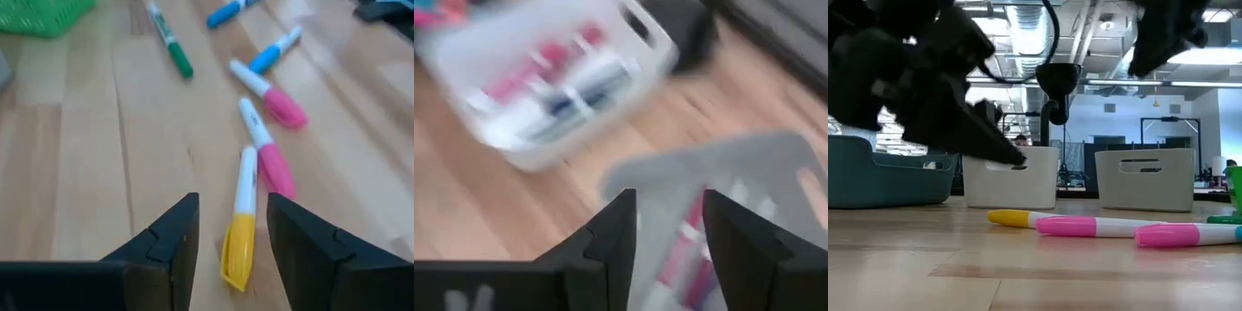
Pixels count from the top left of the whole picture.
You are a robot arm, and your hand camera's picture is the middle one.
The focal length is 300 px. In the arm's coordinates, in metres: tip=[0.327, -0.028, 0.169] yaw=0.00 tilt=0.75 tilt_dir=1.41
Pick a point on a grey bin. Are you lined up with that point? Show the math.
Grey bin: at (750, 180)
Spot straight below the gripper: (625, 239)
Offset right in the picture ~ 0.137 m
Offset up in the picture ~ 0.064 m
Picture right, in the arm's axes = (cos(yaw), sin(yaw)) = (cos(0.00), sin(0.00)) = (1.000, 0.000)
Picture up, in the arm's axes = (-sin(yaw), cos(yaw)) = (0.000, 1.000)
Move = offset right * picture right + offset up * picture up = 0.137 * (1.000, 0.000) + 0.064 * (0.000, 1.000) = (0.137, 0.064) m
Target = tip + move = (0.327, -0.028) + (0.137, 0.064) = (0.464, 0.036) m
Distance to move = sqrt(0.137**2 + 0.064**2) = 0.151 m
Lined up (within 0.02 m)? 0.151 >= 0.02, so no
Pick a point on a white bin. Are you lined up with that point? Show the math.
White bin: at (547, 60)
Spot straight below the gripper: (625, 239)
Offset right in the picture ~ -0.096 m
Offset up in the picture ~ 0.197 m
Picture right, in the arm's axes = (cos(yaw), sin(yaw)) = (cos(0.00), sin(0.00)) = (1.000, 0.000)
Picture up, in the arm's axes = (-sin(yaw), cos(yaw)) = (0.000, 1.000)
Move = offset right * picture right + offset up * picture up = -0.096 * (1.000, 0.000) + 0.197 * (0.000, 1.000) = (-0.096, 0.197) m
Target = tip + move = (0.327, -0.028) + (-0.096, 0.197) = (0.231, 0.169) m
Distance to move = sqrt((-0.096)**2 + 0.197**2) = 0.219 m
Lined up (within 0.02 m)? 0.219 >= 0.02, so no
